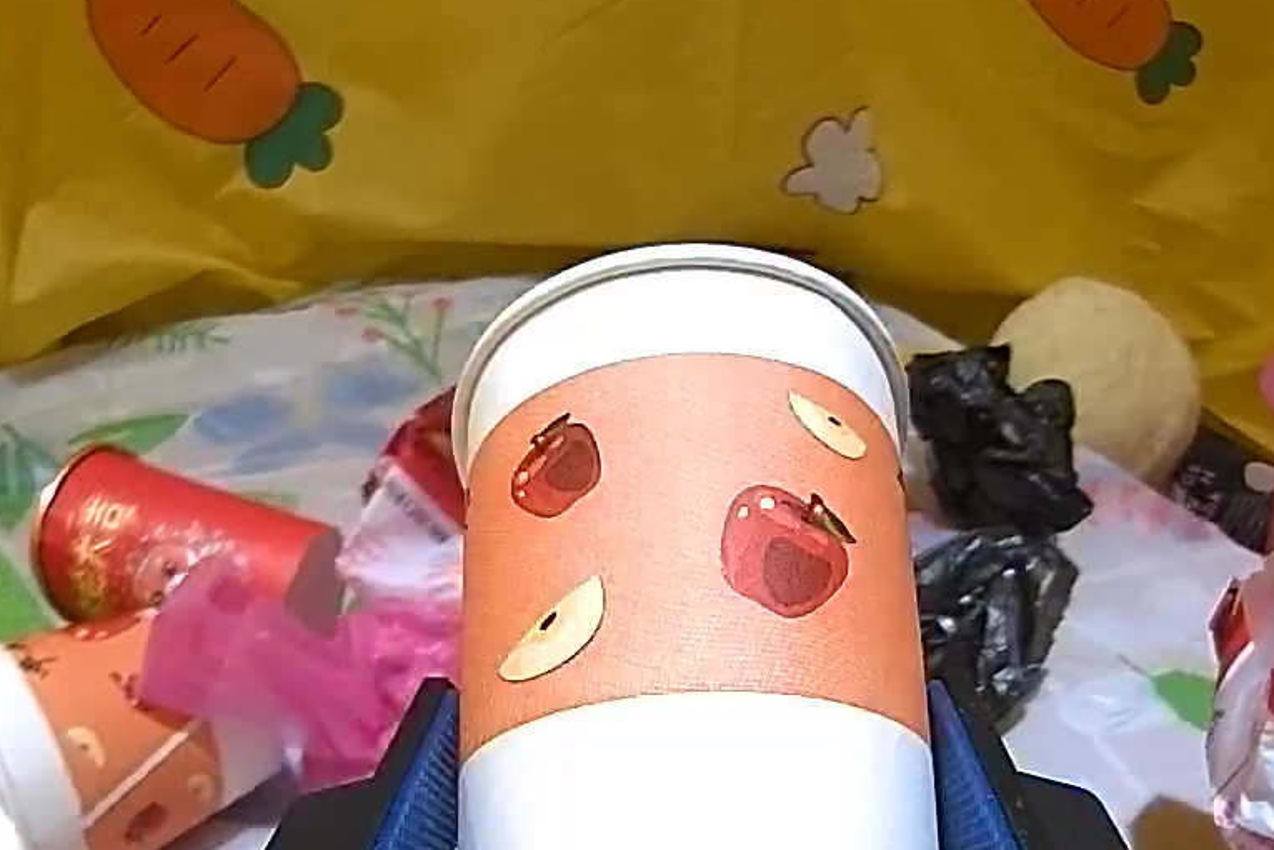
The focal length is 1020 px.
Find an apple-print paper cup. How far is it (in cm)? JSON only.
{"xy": [693, 709], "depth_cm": 9.4}
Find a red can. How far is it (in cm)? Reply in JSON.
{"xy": [120, 527], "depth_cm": 25.9}
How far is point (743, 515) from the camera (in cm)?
10.7
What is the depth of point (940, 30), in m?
0.575
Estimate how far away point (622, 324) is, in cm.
12.2
